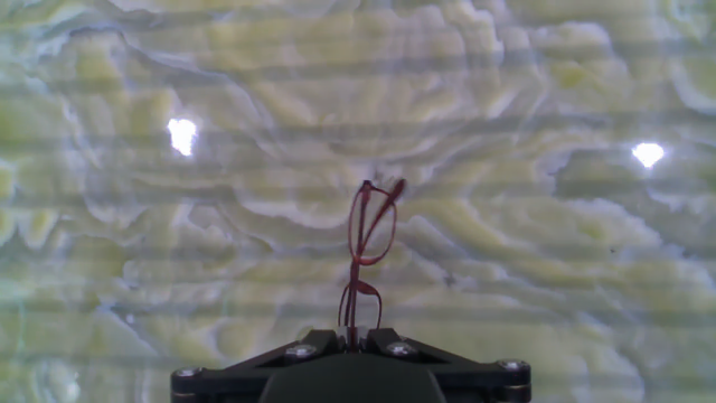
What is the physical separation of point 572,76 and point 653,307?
14.7 cm

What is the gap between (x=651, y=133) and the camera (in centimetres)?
29.8

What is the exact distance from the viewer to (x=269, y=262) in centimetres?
34.7

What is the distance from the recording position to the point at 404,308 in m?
0.33

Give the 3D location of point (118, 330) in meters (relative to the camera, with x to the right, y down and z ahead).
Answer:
(-0.178, 0.098, 0.372)

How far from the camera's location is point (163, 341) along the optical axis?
36.6cm

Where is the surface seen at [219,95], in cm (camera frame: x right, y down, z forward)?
(-9.6, -6.8, 34.3)

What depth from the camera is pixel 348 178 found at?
1.090ft

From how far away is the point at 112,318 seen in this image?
0.37m

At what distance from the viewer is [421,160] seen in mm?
323

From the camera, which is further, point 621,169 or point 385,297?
point 385,297

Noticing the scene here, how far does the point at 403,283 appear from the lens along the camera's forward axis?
33.1 centimetres

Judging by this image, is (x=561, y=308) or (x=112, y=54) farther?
(x=112, y=54)

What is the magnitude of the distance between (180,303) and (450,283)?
190 mm

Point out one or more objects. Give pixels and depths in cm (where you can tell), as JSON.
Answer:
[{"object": "glasses", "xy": [369, 228]}, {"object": "green marbled mat", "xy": [537, 258], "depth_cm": 31.5}]

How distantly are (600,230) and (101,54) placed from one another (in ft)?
1.15

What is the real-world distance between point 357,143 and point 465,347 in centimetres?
14.9
